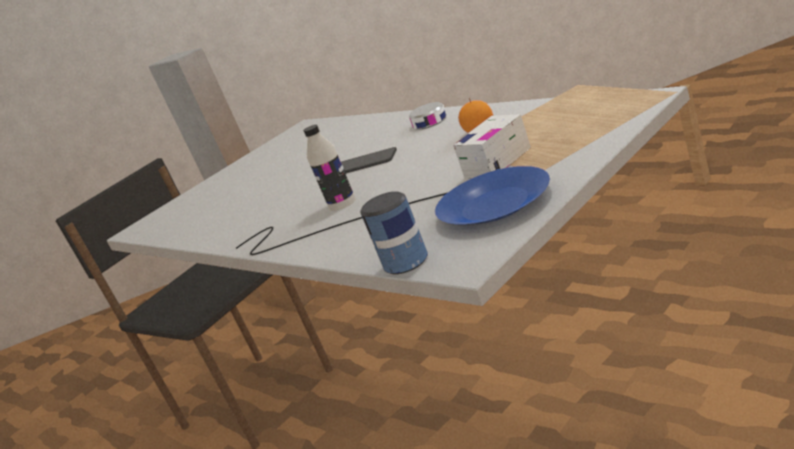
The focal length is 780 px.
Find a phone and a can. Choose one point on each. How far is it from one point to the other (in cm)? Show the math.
Phone: pixel (369, 160), depth ≈ 172.9 cm
Can: pixel (394, 232), depth ≈ 116.6 cm
Offset across the image ≈ 16.4 cm
Depth offset = 172.9 − 116.6 = 56.3 cm
Distance = √(offset across the image² + depth offset²) = √(16.4² + 56.3²) = 58.6 cm
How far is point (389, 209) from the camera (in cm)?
115.4
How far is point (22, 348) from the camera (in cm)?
394.7
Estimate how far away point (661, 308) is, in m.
2.375
